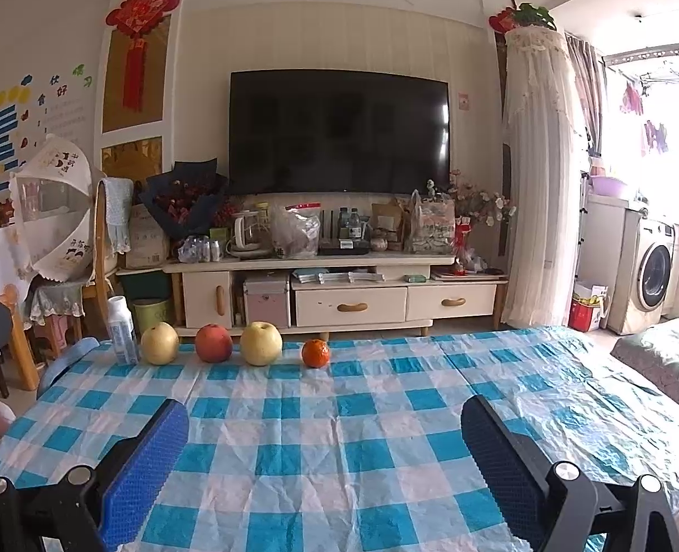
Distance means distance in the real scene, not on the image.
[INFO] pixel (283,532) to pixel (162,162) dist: 190 cm.
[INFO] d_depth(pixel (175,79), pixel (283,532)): 130 cm.
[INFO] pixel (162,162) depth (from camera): 166 cm.
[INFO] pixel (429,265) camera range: 174 cm.
